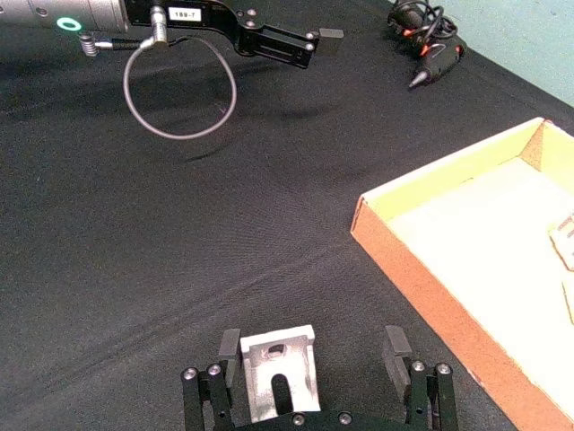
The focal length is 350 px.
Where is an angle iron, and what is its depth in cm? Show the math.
Pixel: (276, 370)
Edges: (245, 379), (315, 368)
Size in the image = sqrt((315 - 245)^2 + (379 - 368)^2) = 71 px
True size: about 3.6 cm
Distance from the camera = focal length * true size / size in the image = 350 * 3.6 / 71 = 17.7 cm
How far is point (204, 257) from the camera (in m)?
0.240
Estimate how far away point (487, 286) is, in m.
0.238
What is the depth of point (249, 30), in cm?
23.5
